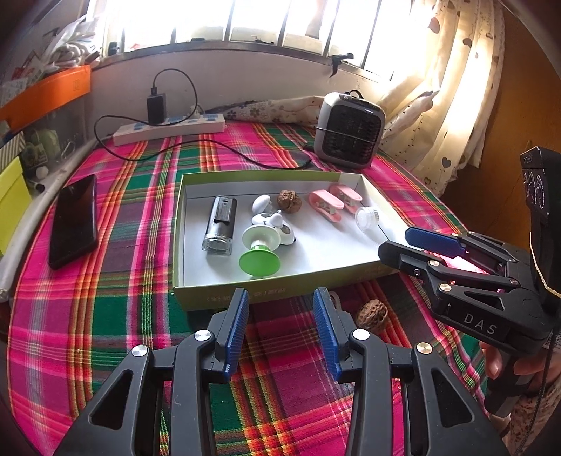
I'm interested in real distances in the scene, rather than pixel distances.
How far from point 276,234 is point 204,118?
375 millimetres

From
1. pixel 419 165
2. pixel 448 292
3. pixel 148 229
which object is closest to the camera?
pixel 448 292

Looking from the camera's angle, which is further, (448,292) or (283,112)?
(283,112)

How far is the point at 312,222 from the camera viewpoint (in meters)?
0.249

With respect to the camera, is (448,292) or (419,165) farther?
(419,165)

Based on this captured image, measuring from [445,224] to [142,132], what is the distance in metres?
0.632

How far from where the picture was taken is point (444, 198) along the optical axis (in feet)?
2.770

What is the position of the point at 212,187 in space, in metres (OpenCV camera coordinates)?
(-0.079, -0.060, 0.240)

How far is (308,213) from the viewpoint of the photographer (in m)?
0.259

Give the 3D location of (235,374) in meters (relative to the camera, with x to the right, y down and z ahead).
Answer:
(-0.031, 0.094, 0.127)

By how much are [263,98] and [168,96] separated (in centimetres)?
25.4

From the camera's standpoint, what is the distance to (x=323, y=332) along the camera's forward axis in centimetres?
9.0

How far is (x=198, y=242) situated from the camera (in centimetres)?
19.8

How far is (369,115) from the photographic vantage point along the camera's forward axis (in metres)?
0.303

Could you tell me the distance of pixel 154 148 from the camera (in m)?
0.335

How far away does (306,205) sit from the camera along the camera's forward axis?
269 millimetres

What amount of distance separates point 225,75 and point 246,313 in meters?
0.565
